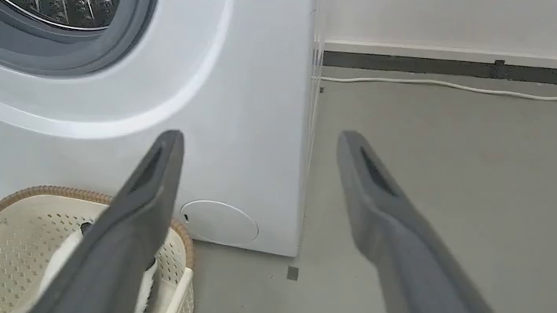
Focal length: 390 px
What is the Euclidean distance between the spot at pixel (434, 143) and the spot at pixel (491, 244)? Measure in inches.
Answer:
roughly 8.6 in
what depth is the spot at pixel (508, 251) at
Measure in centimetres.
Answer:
Estimated at 62.6 cm.
